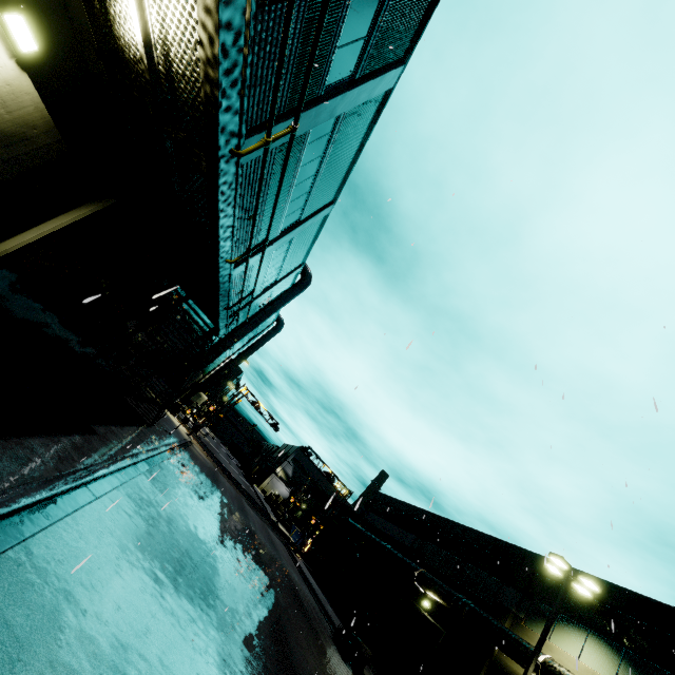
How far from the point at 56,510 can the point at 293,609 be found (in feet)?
49.1

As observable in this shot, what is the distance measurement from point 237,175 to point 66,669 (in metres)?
6.41

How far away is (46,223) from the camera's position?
689cm

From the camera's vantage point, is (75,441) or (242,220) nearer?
(75,441)

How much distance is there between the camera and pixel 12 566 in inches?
172

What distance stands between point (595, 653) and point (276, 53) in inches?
988

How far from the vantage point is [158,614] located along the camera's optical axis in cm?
637

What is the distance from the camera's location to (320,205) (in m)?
18.3

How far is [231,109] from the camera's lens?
3664 mm

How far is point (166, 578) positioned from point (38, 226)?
26.6 ft

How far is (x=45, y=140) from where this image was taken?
5617mm

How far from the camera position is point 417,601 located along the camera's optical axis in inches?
932

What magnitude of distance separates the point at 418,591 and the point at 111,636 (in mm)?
25612

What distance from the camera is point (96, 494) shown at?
7.79 metres

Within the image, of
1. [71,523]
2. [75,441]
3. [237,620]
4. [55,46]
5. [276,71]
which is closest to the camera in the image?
[276,71]

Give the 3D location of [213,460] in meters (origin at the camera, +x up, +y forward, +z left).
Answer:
(-13.85, 38.03, 13.96)

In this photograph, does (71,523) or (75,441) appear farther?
(75,441)

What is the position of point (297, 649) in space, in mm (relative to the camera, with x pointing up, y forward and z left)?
(-11182, 12109, 1419)

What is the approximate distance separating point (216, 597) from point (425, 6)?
18352 mm

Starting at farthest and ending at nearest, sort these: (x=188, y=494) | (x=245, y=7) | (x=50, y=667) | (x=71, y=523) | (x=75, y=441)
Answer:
(x=188, y=494) → (x=75, y=441) → (x=71, y=523) → (x=50, y=667) → (x=245, y=7)

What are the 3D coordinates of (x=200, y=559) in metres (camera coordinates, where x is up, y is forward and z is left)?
(-7.01, 10.66, 4.32)

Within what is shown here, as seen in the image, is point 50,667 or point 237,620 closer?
point 50,667

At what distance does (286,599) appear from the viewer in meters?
16.7
